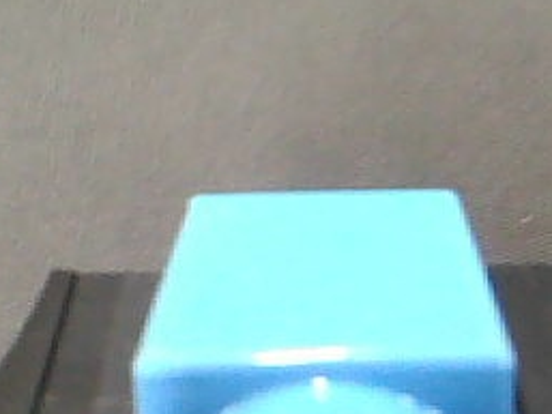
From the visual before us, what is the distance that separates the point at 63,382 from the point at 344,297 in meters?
0.027

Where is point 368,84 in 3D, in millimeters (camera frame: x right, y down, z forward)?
(27, -36, 311)

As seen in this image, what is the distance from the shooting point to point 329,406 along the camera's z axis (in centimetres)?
8.5

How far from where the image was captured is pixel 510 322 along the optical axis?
10.5 centimetres

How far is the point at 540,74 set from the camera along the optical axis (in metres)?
0.304

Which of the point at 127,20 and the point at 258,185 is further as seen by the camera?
the point at 127,20

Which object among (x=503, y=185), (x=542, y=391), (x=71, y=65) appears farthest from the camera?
(x=71, y=65)

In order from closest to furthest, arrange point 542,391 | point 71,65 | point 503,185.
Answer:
point 542,391 → point 503,185 → point 71,65

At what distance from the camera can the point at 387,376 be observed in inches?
3.44

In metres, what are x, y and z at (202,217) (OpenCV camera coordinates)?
(-0.007, 0.001, 0.107)

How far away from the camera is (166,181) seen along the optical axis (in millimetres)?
309

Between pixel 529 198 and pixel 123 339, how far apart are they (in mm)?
206

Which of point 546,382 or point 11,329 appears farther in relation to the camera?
point 11,329

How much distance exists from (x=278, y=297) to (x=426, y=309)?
0.013 m

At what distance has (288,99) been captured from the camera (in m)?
0.313

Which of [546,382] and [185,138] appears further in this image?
[185,138]

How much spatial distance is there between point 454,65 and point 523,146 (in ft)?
0.106

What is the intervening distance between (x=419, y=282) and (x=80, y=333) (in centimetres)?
3.3

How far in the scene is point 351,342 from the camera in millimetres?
88

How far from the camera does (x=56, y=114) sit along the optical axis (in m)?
0.322

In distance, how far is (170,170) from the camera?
1.017 ft

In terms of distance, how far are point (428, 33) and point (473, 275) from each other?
228 millimetres

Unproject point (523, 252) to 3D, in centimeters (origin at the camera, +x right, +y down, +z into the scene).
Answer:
(6.6, 1.2, 28.7)
